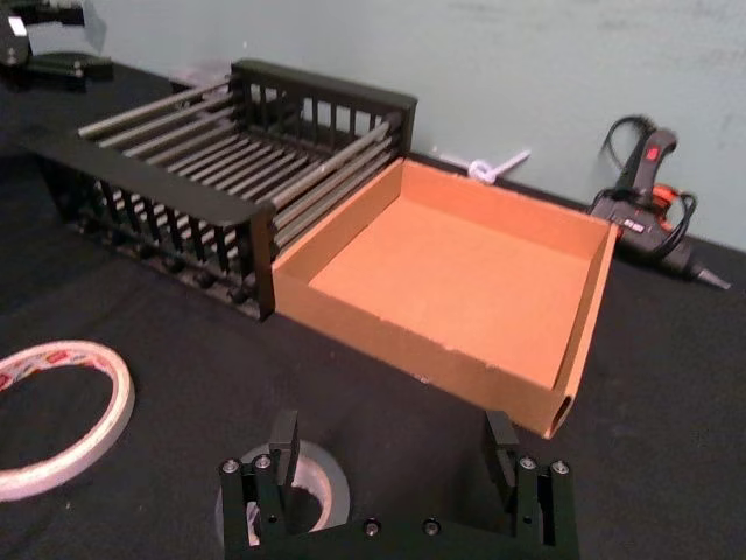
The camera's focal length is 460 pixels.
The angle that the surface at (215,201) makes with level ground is 1 degree.
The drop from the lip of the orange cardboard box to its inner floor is 4 centimeters.
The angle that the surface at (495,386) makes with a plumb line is 1 degree.
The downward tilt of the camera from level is 40 degrees.
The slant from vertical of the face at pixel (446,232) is 90 degrees.
